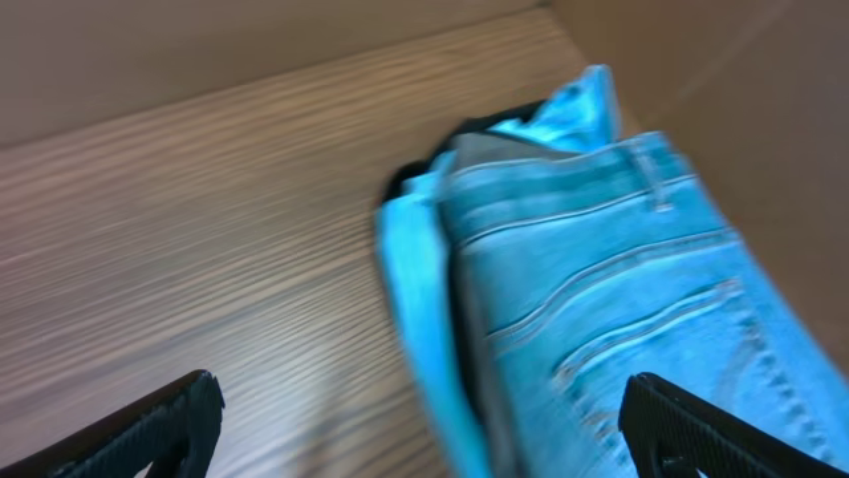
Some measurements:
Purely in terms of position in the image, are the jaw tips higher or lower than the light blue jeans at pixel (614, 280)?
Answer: Lower.
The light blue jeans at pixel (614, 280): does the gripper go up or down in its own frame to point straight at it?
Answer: Down.
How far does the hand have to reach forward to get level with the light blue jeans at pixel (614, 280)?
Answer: 5.8 in.
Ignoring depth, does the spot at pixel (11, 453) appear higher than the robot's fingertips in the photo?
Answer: No.
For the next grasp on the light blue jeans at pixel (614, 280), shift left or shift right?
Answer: Right.
